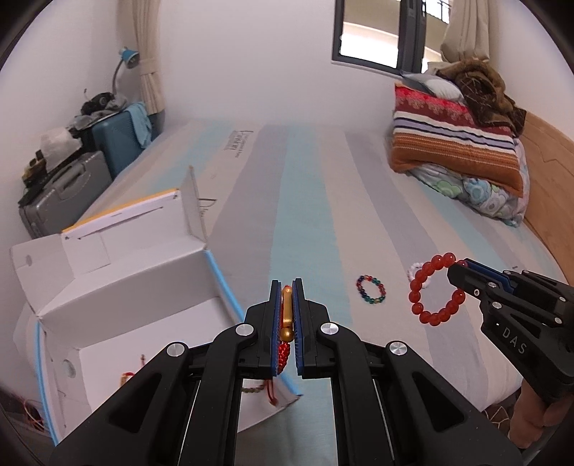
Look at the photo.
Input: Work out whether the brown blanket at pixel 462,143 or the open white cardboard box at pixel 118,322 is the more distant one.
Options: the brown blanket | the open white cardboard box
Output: the brown blanket
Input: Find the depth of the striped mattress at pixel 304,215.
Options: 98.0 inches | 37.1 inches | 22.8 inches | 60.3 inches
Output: 22.8 inches
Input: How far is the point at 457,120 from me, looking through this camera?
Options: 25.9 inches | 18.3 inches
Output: 25.9 inches
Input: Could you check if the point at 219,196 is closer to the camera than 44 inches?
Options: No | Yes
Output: Yes
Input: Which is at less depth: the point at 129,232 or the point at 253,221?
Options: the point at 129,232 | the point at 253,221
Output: the point at 129,232
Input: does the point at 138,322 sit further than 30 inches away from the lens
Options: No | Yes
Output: No
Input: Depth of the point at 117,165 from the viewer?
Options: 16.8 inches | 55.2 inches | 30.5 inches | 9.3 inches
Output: 30.5 inches
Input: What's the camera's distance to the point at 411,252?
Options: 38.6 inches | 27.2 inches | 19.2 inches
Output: 19.2 inches
